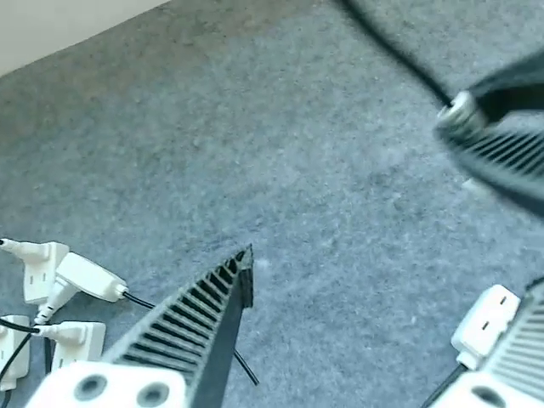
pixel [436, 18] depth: 35.2 centimetres.
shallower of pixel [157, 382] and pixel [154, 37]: Pixel [157, 382].
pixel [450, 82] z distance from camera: 32.5 centimetres.
